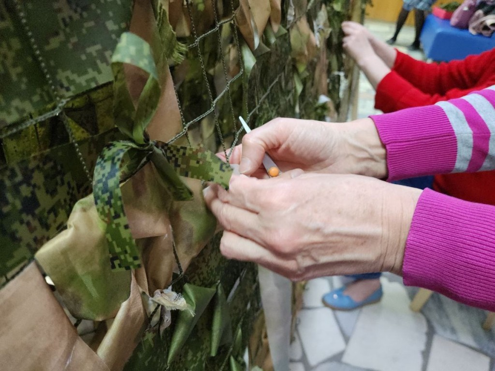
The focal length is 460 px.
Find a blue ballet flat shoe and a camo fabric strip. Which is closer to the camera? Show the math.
Blue ballet flat shoe: at (347, 301), depth ~ 142.3 cm
Camo fabric strip: at (115, 206), depth ~ 42.9 cm
Depths: 42.9 < 142.3
Closer: camo fabric strip
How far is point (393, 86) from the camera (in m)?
1.18
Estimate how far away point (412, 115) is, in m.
0.83
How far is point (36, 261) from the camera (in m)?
0.42
